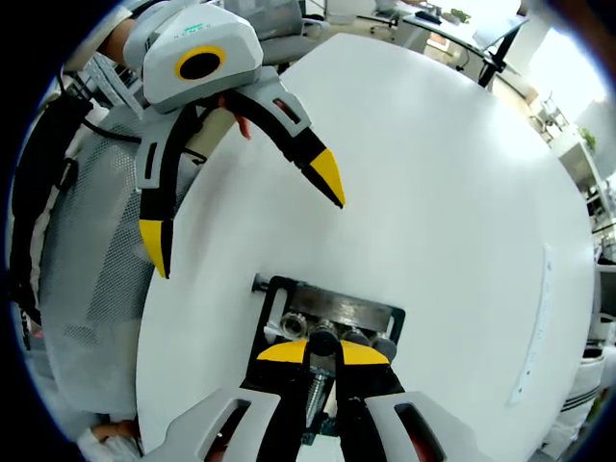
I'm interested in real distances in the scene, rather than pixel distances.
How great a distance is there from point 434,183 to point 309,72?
289mm

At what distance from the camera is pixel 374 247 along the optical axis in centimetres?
20.2

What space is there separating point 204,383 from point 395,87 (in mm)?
527

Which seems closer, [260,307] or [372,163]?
[260,307]

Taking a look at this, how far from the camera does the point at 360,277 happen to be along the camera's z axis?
0.643 ft

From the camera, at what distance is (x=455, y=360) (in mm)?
171

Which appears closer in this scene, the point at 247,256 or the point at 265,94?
the point at 265,94

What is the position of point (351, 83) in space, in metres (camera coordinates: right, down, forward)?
(0.057, -0.273, 0.264)

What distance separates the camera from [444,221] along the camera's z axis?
208mm

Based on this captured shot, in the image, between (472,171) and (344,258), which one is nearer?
(344,258)

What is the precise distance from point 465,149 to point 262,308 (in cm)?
36.0

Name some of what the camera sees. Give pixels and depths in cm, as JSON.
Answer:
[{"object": "rubber stopper", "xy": [323, 340], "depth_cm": 12.0}]

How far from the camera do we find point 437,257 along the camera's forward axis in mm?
199

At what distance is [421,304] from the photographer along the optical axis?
18.9 cm

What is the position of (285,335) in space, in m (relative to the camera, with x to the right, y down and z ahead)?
(-0.025, 0.068, 0.141)

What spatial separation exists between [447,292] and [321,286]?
14.0 cm

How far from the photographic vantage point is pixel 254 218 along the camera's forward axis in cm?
21.0

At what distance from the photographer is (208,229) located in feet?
0.683
